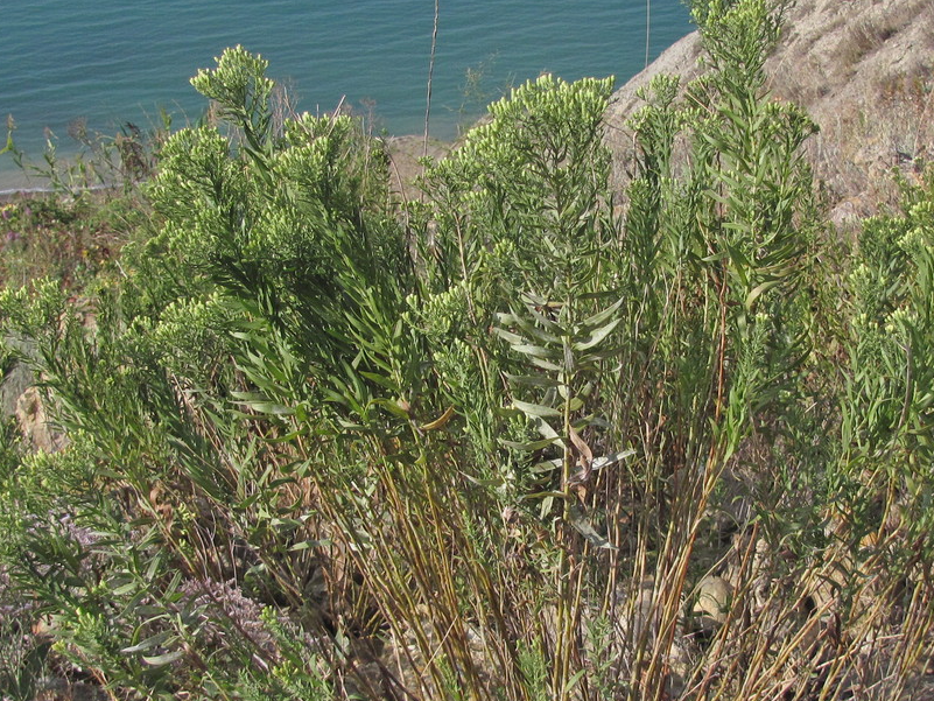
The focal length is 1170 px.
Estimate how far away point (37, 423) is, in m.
4.250
